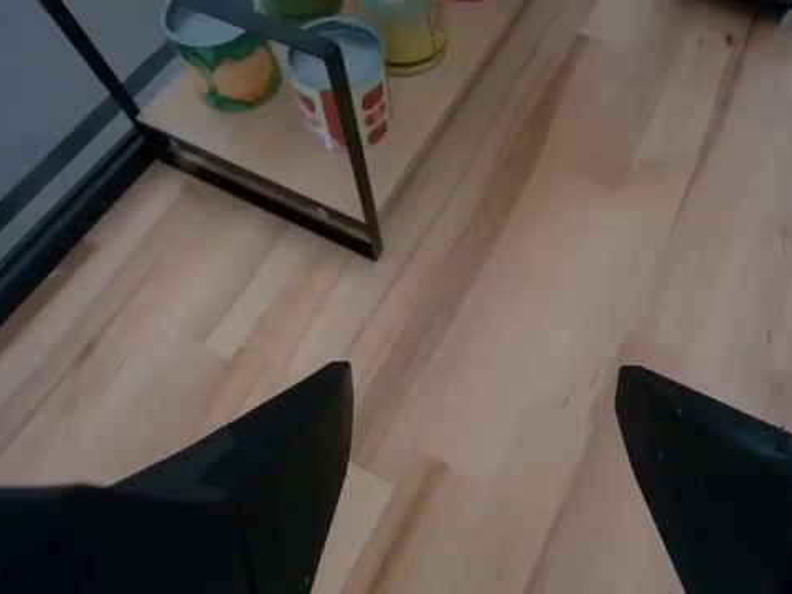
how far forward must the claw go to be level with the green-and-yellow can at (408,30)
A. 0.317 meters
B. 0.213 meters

A

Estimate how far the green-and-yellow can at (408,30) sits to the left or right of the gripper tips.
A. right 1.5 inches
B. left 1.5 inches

B

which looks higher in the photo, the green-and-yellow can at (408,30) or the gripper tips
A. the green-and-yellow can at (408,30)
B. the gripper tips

A

